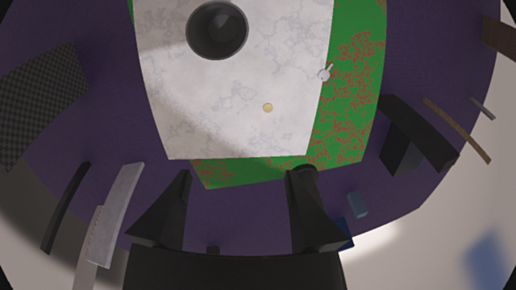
Q: Left of the end effector or right of it, where's the cup? Return JSON.
A: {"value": "left"}
Q: Along the approach direction, how far is the key past the fingertips (millimeters)? Return JSON.
A: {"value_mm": 242}
Q: Lateral offset, tool tip to the coin (millimeters)? Return JSON. Count right as positive.
A: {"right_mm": 42}
Q: The key, relative to the gripper: left side or right side? Return JSON.
A: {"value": "right"}
Q: If we only count the gripper's forward direction, how far is the coin from the fingertips (millimeters)? Return JSON.
A: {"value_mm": 232}
